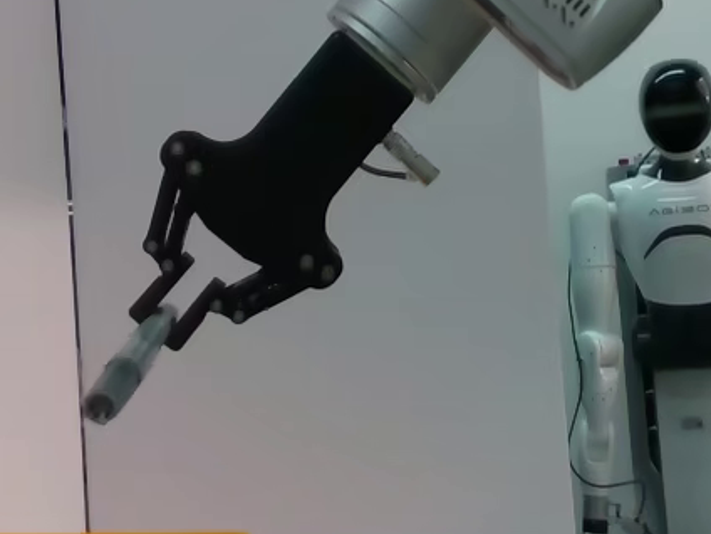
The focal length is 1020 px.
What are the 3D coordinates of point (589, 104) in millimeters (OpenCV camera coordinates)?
(603, -418, 2620)

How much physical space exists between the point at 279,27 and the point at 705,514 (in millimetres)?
1928

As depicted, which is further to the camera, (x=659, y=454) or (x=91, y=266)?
(x=659, y=454)

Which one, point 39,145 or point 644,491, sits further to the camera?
point 644,491

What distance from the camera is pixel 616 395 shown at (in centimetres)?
242.5

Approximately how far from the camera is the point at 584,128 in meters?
2.622

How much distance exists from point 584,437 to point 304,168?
1.981 m

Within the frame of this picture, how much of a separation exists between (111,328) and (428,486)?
0.292 meters

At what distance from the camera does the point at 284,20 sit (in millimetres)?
831

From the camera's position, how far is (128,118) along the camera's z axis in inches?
33.83

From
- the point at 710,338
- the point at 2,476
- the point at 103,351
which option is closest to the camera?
the point at 2,476

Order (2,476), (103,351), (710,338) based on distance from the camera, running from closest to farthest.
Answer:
(2,476) < (103,351) < (710,338)

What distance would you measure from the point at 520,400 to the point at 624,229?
1562 mm

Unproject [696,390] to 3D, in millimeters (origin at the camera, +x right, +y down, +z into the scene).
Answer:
(794, 288, 2366)

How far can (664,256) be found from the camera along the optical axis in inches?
87.63

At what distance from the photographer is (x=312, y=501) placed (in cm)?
81.7

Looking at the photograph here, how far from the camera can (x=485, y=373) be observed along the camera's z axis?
792 mm

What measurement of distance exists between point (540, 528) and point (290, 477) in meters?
0.200

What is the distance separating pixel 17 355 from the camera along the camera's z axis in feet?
2.590

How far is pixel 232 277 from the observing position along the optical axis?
32.81 inches

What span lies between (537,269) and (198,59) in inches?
12.82

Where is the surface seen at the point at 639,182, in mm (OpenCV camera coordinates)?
(633, -189, 2259)
